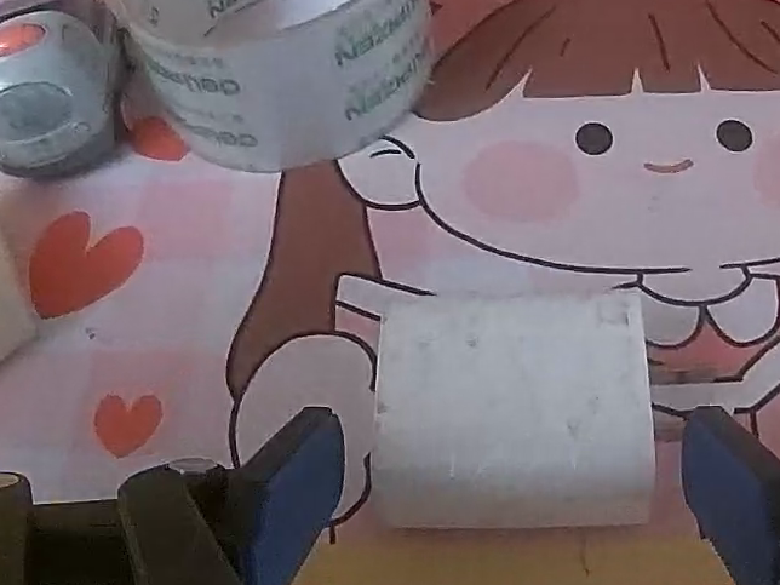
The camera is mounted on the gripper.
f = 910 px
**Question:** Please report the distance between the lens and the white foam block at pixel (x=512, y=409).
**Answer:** About 15.8 centimetres

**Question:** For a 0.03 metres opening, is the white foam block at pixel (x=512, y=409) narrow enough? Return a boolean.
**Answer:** False

